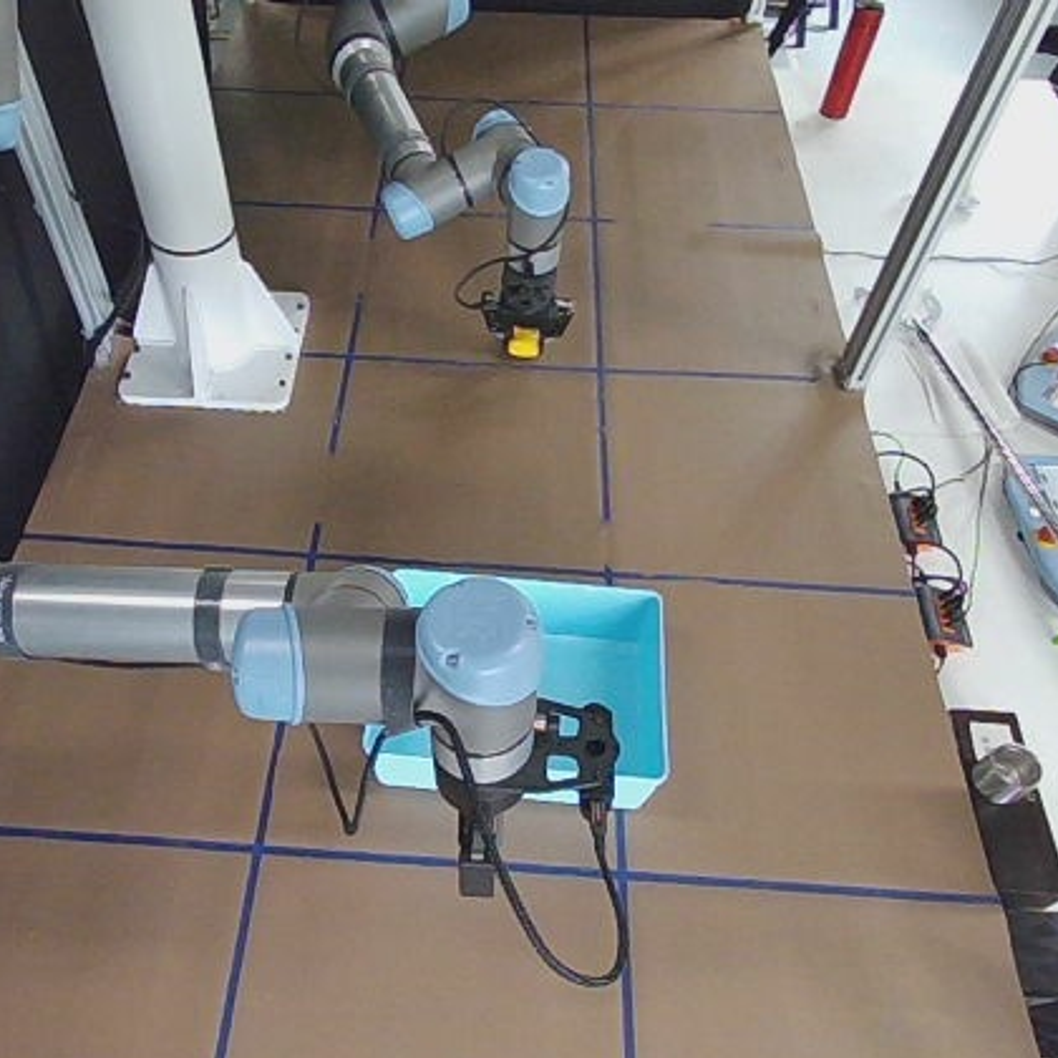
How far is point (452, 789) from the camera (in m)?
0.680
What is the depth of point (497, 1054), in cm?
90.7
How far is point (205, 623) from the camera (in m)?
0.704
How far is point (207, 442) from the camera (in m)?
1.374
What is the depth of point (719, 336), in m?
1.519
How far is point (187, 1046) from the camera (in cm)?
91.2
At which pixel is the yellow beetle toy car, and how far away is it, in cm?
(525, 341), 145.8 cm
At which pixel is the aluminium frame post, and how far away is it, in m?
(918, 258), 1.245 m
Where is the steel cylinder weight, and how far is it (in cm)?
(1006, 774), 108.4 cm
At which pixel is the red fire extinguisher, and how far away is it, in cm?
(855, 46), 198.9 cm
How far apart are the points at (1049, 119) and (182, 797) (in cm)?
236.1
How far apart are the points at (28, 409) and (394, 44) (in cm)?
80.1
